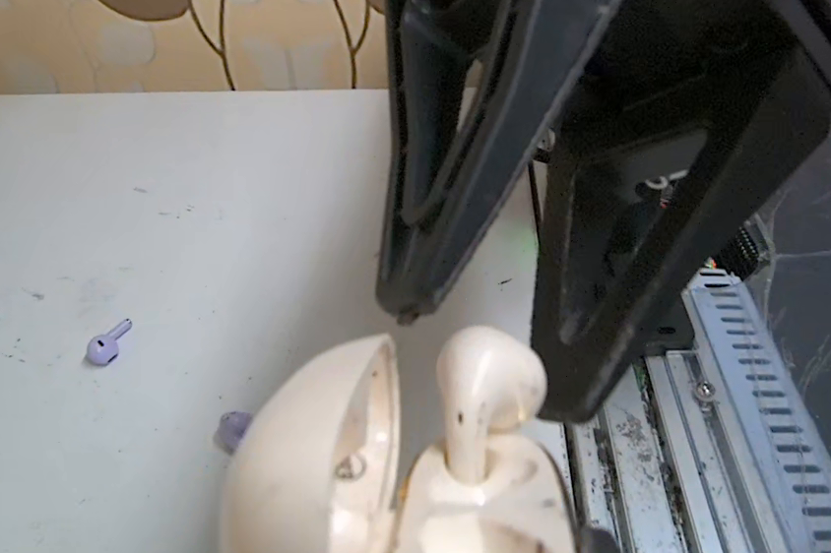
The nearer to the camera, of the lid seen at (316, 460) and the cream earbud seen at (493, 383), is the lid.
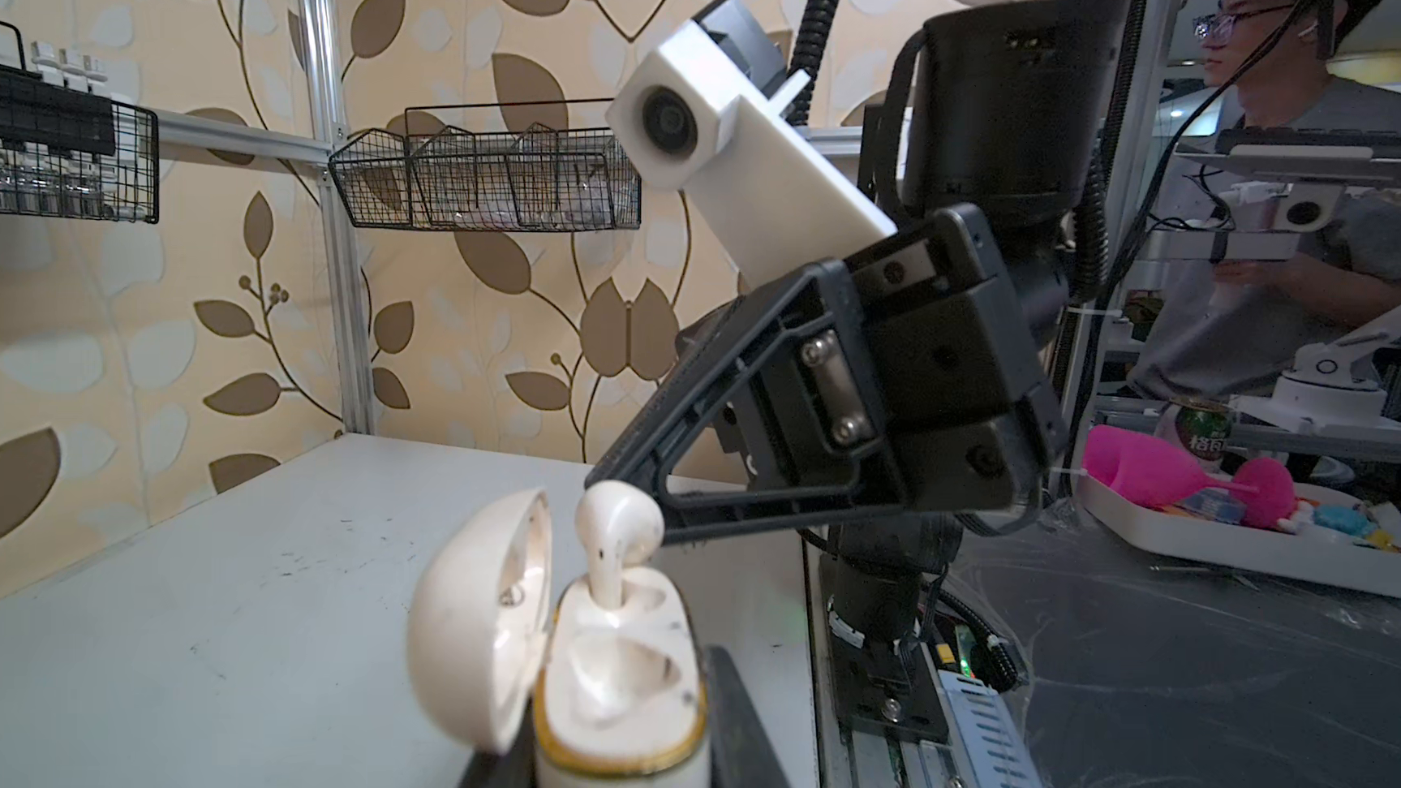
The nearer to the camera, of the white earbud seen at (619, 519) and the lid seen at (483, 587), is the lid.
